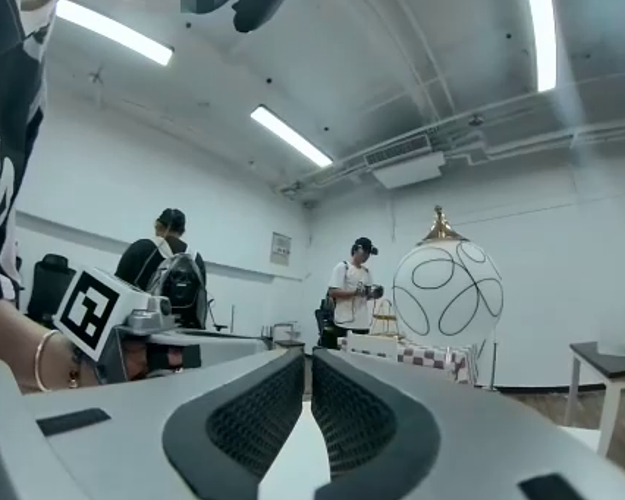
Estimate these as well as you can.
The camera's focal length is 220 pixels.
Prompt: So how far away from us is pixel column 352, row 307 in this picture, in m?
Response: 2.21 meters

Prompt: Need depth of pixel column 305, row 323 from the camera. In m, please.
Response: 4.21 meters

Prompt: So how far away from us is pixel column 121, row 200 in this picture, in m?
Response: 2.18 meters

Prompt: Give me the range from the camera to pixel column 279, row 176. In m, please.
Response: 3.73 meters

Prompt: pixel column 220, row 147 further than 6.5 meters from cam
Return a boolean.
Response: false

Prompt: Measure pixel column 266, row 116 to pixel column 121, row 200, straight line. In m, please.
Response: 2.04 meters

